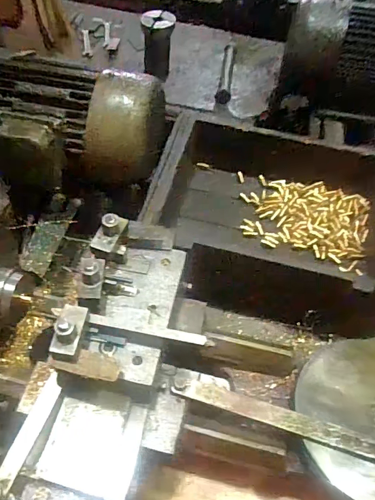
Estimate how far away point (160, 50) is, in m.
0.814
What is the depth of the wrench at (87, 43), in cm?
95.5
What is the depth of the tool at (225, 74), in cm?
86.8
